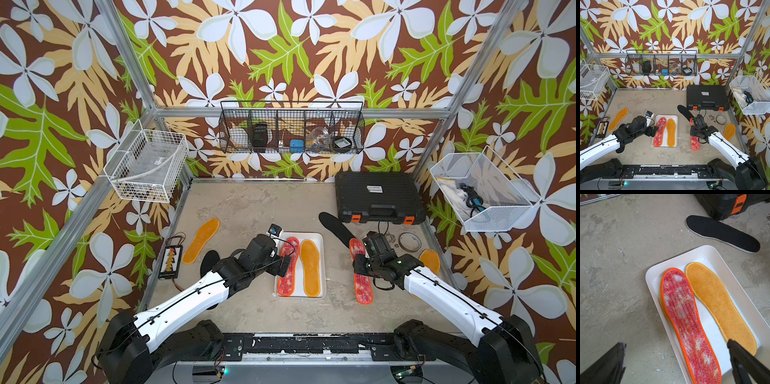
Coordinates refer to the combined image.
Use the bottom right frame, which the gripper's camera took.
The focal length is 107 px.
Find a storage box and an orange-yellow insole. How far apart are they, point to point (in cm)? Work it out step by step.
Storage box: at (708, 250), depth ≈ 28.0 cm
Orange-yellow insole: at (717, 301), depth ≈ 25.2 cm
Offset across the image ≈ 12.1 cm
Depth offset = 28.0 - 25.2 = 2.8 cm
Straight-line distance = √(offset across the image² + depth offset²) = √(12.1² + 2.8²) = 12.4 cm
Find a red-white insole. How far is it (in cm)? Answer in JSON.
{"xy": [682, 309], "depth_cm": 23.2}
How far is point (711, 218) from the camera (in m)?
0.356
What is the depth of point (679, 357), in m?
0.190
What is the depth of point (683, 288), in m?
0.243
